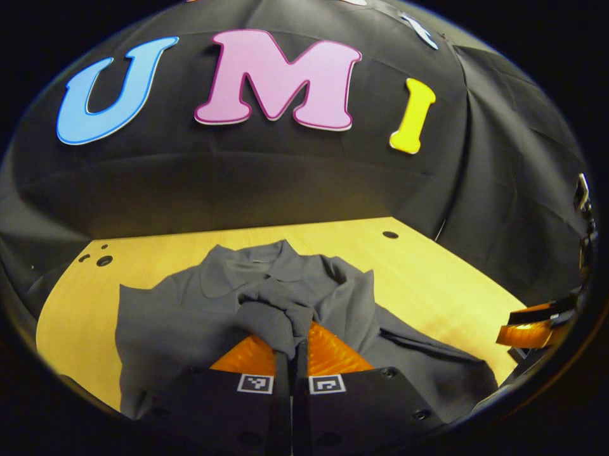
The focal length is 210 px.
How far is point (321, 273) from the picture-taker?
394 millimetres

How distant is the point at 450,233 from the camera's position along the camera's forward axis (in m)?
0.713

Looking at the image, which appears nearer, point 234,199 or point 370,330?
point 370,330

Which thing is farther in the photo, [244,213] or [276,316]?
[244,213]

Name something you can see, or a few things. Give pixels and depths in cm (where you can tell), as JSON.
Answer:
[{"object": "grey collared shirt", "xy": [186, 310], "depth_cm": 25.9}, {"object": "yellow wooden table", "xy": [72, 304]}, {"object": "sleeve", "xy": [275, 316], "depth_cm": 12.1}]

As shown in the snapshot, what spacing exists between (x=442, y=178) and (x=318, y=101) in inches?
23.08

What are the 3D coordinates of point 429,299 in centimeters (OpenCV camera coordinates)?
(25.9, 16.4, 33.5)

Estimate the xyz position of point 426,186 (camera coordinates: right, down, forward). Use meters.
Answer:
(0.461, -0.179, 0.653)

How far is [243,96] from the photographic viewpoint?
0.314 meters

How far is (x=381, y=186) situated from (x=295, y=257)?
14.94 inches

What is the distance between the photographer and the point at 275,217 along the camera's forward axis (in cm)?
55.1

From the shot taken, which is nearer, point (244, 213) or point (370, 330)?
point (370, 330)

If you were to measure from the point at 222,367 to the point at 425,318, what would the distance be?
1.191ft

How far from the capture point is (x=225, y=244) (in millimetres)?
474

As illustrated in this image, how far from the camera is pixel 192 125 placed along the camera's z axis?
31.7 centimetres

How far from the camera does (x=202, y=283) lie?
0.330 metres

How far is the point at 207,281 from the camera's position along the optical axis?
1.103 feet

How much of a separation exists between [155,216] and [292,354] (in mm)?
517
